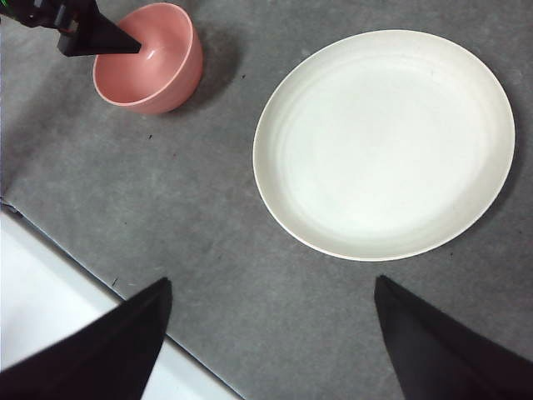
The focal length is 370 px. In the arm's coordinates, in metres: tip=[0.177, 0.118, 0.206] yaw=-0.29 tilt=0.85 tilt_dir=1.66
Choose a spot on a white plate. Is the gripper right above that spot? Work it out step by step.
White plate: at (384, 143)
Going straight down, the gripper lands at: (366, 329)
Offset right in the picture ≈ 0.030 m
Offset up in the picture ≈ 0.149 m
Picture right, in the arm's axes = (cos(yaw), sin(yaw)) = (cos(-0.29), sin(-0.29)) = (0.958, -0.286)
Picture up, in the arm's axes = (-sin(yaw), cos(yaw)) = (0.286, 0.958)
Move = offset right × picture right + offset up × picture up = 0.030 × (0.958, -0.286) + 0.149 × (0.286, 0.958) = (0.071, 0.134) m
New position = tip + move = (0.177, 0.118) + (0.071, 0.134) = (0.248, 0.252) m
Distance to move = √(0.071² + 0.134²) = 0.152 m
Lined up (within 0.02 m)? 0.152 ≥ 0.02, so no
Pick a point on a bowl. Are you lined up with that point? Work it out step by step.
Bowl: at (152, 81)
Going straight down, the gripper lands at: (366, 329)
Offset right in the picture ≈ -0.214 m
Offset up in the picture ≈ 0.272 m
Picture right, in the arm's axes = (cos(yaw), sin(yaw)) = (cos(-0.29), sin(-0.29)) = (0.958, -0.286)
Picture up, in the arm's axes = (-sin(yaw), cos(yaw)) = (0.286, 0.958)
Move = offset right × picture right + offset up × picture up = -0.214 × (0.958, -0.286) + 0.272 × (0.286, 0.958) = (-0.127, 0.322) m
New position = tip + move = (0.177, 0.118) + (-0.127, 0.322) = (0.050, 0.440) m
Distance to move = √((-0.127)² + 0.322²) = 0.346 m
Lined up (within 0.02 m)? 0.346 ≥ 0.02, so no
